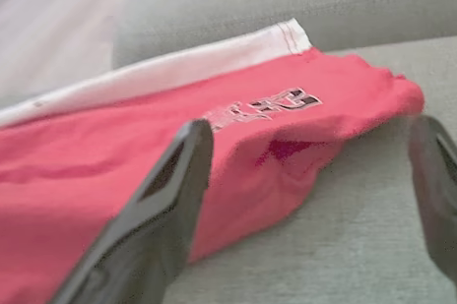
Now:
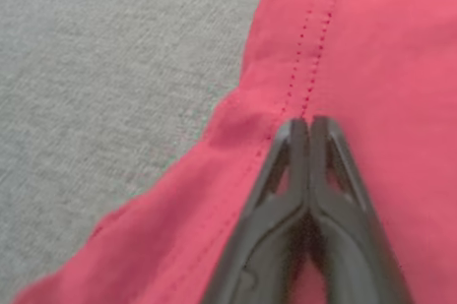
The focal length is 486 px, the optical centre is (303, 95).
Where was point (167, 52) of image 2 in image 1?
out of view
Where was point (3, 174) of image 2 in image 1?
out of view
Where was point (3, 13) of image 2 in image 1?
out of view
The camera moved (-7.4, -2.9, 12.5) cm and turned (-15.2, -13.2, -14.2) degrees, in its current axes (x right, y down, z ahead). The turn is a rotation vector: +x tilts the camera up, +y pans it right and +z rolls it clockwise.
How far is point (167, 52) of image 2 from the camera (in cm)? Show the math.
Match in image 1: out of view, so can't triangulate
Depth by eye ≈ 15.4 cm
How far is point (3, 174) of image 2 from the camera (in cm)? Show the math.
Match in image 1: out of view, so can't triangulate
Depth by eye ≈ 12.9 cm
